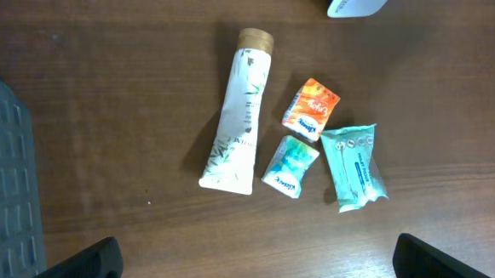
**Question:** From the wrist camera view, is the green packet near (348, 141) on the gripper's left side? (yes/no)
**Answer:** no

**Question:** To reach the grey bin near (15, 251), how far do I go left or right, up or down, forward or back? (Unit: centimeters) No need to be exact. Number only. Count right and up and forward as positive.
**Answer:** (-23, -13, +12)

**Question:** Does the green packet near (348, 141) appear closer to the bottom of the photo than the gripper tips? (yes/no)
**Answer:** no

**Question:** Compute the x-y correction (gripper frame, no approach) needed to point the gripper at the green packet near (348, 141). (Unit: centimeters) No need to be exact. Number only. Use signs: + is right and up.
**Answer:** (+12, -8)

